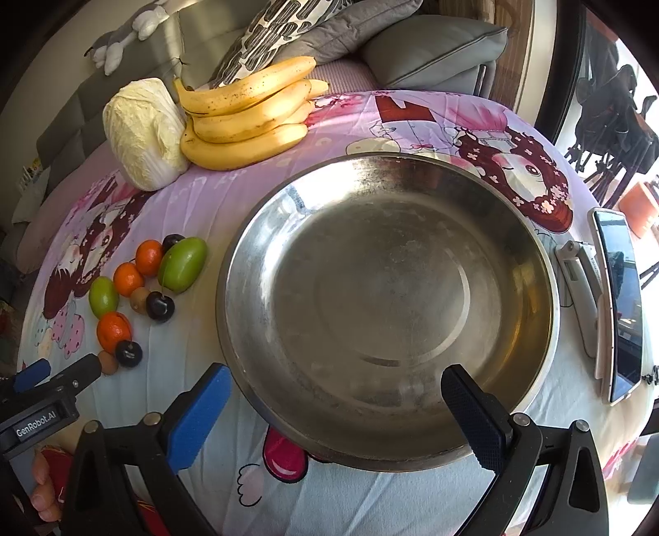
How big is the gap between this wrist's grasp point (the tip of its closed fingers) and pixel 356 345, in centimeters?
3.5

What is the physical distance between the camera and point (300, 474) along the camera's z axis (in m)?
0.12

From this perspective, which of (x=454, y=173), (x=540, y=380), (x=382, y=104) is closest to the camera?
(x=540, y=380)

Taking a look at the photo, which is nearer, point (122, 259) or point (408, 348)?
point (408, 348)

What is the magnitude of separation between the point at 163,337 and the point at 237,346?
3.77 inches

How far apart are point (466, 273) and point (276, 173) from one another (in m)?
0.21

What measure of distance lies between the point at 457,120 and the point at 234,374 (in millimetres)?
405

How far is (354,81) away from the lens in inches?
15.23

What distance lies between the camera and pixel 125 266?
0.624 ft

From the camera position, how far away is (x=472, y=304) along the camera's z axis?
0.16 meters

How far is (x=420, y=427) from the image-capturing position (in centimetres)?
12.7

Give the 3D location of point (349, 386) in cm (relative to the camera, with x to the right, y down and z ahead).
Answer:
(0.9, 5.9, 15.0)

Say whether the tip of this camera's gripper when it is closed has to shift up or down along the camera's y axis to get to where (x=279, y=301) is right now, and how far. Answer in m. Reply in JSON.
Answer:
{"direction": "up", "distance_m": 0.029}

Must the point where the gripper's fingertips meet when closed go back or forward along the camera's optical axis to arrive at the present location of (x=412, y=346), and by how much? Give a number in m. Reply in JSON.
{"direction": "forward", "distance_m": 0.028}

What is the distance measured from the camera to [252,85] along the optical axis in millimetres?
215

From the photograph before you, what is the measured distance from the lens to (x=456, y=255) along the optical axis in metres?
0.18

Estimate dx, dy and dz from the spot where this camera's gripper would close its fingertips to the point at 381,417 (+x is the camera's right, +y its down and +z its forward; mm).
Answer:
(27, 39, 8)

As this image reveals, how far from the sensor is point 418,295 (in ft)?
0.57

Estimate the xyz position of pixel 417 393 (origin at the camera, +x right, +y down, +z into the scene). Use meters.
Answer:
(0.052, 0.064, 0.143)

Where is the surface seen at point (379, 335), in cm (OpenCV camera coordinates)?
(3.0, 2.9, 16.3)

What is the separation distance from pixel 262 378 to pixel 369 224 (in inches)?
5.73

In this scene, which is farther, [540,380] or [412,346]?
[412,346]

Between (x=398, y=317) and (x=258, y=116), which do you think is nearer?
(x=398, y=317)

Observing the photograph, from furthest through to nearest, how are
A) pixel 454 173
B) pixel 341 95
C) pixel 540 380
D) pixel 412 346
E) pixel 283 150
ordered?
1. pixel 341 95
2. pixel 283 150
3. pixel 454 173
4. pixel 412 346
5. pixel 540 380

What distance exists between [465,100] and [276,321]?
1.537ft

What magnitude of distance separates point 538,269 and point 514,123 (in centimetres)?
32.2

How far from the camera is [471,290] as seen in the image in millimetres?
167
